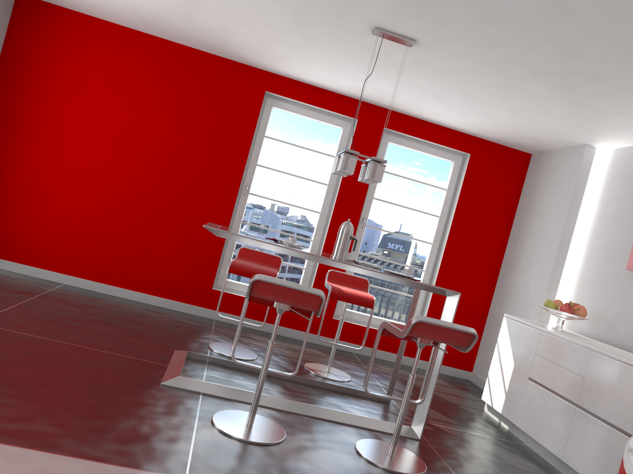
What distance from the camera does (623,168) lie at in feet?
15.9

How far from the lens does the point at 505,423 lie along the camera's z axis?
4.47 metres

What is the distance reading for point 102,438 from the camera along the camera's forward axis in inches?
95.9

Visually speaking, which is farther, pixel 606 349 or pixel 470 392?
pixel 470 392

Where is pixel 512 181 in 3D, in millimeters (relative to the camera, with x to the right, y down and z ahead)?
(2158, -617, 6046)

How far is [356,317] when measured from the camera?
5971mm

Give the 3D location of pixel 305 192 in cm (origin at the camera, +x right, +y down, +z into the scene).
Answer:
(-12, -48, 584)

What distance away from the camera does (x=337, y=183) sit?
19.3 ft

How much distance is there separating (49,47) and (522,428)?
5391mm

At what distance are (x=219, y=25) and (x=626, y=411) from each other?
4092mm

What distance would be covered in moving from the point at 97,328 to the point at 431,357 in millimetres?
2483

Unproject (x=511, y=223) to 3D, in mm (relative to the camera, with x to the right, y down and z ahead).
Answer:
(2160, -154, 6070)

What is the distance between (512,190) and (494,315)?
1.39 m

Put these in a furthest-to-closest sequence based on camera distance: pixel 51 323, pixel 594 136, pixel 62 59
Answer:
pixel 62 59, pixel 594 136, pixel 51 323

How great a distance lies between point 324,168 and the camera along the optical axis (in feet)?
19.2

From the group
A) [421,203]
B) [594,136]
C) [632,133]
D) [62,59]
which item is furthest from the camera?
[421,203]

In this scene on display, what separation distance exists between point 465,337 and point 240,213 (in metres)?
3.29

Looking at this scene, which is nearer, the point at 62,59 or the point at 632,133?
the point at 632,133

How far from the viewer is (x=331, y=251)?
578 centimetres

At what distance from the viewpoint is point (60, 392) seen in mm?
2807

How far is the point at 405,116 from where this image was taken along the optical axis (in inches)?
230

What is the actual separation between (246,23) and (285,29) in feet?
1.11
